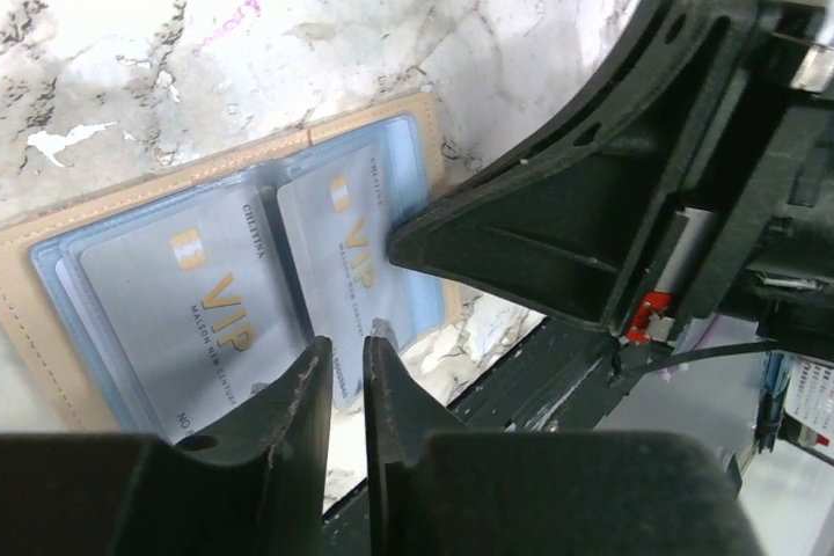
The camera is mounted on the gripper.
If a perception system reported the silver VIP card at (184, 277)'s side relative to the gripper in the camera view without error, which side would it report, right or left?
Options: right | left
left

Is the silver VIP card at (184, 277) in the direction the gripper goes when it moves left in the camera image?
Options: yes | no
yes

